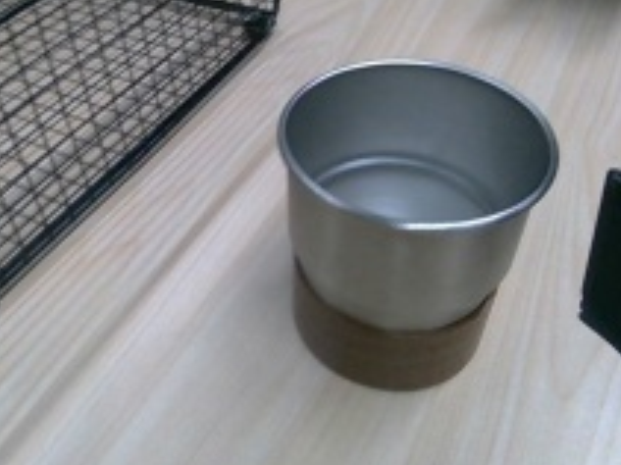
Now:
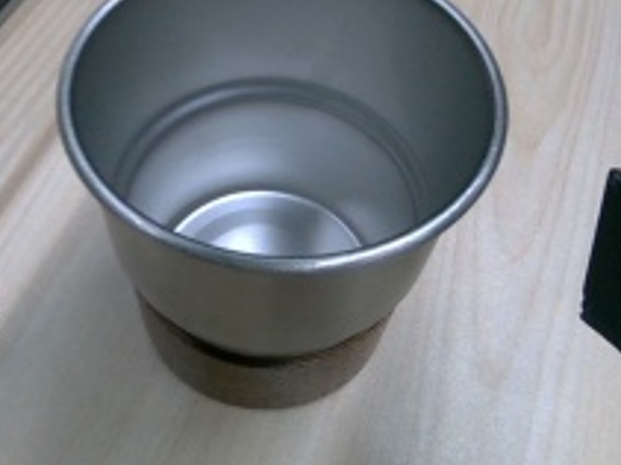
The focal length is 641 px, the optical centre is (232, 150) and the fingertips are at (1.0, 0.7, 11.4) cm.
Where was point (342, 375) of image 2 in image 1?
[446, 366]
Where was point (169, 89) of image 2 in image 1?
[333, 153]
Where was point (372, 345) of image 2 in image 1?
[471, 347]
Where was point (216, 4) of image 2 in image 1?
[368, 96]
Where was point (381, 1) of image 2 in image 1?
[480, 100]
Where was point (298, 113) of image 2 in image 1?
[420, 178]
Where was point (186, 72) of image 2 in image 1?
[345, 142]
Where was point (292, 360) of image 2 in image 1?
[409, 334]
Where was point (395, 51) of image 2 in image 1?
[489, 133]
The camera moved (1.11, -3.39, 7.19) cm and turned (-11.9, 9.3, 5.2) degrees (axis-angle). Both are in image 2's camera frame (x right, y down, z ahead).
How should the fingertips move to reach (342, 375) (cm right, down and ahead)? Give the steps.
In image 1: (446, 366)
Lens distortion: small
With the camera's turn undone = (446, 366) rotated by (11.9, -9.3, -5.2) degrees = (340, 206)
Shift in y = 206 - 375 = -169 px
Pixels from centre = 206 - 150 = 56 px
Depth = (focal length * move down - pixels from centre * move ahead) / shift = (641 * (-3.39) - 56 * 7.19) / (-169) = (-2172.99 - 402.64) / (-169) = -2575.63 / (-169) = 15.2 cm
Right of the camera = (x - centre x) * depth / focal length = (342 - 232) * 15.2 / 641 = 2.6 cm
Down from the camera = (y - centre y) * depth / focal length = (375 - 150) * 15.2 / 641 = 5.3 cm
Offset = (right, down, depth) - fingertips = (2.6, 5.3, 15.2) - (1.0, 0.7, 11.4) = (1.6, 4.6, 3.8) cm
Between the fingers? no
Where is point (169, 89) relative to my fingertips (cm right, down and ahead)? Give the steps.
In image 1: (333, 153)
Lens distortion: small
With the camera's turn undone = (333, 153) rotated by (11.9, -9.3, -5.2) degrees = (223, 14)
Shift in y = 14 - 89 = -75 px
Pixels from centre = 14 - 150 = -136 px
Depth = (focal length * move down - pixels from centre * move ahead) / shift = (641 * (-3.39) - (-136) * 7.19) / (-75) = (-2172.99 - (-977.84)) / (-75) = -1195.15 / (-75) = 15.9 cm
Right of the camera = (x - centre x) * depth / focal length = (169 - 232) * 15.9 / 641 = -1.6 cm
Down from the camera = (y - centre y) * depth / focal length = (89 - 150) * 15.9 / 641 = -1.5 cm
Offset = (right, down, depth) - fingertips = (-1.6, -1.5, 15.9) - (1.0, 0.7, 11.4) = (-2.6, -2.2, 4.5) cm
Between the fingers? no
